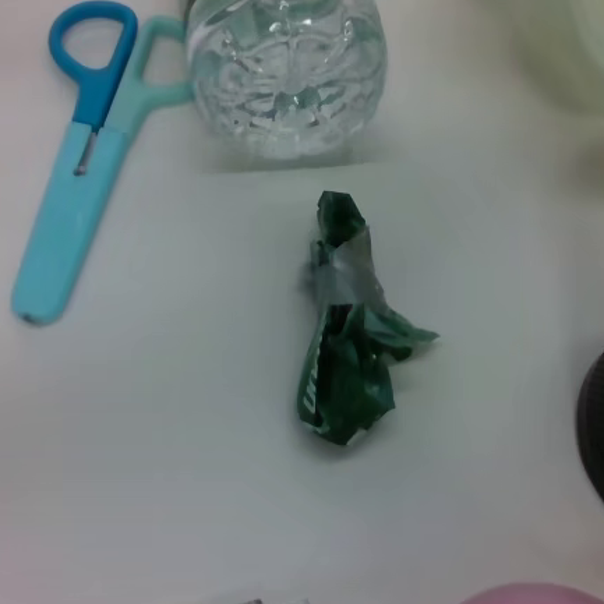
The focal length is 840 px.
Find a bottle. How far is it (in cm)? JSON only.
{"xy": [289, 71], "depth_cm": 24.1}
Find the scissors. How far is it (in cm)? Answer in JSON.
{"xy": [115, 102], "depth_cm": 27.4}
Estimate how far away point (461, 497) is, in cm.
23.1
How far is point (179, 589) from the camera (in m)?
0.209
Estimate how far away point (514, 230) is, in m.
0.278
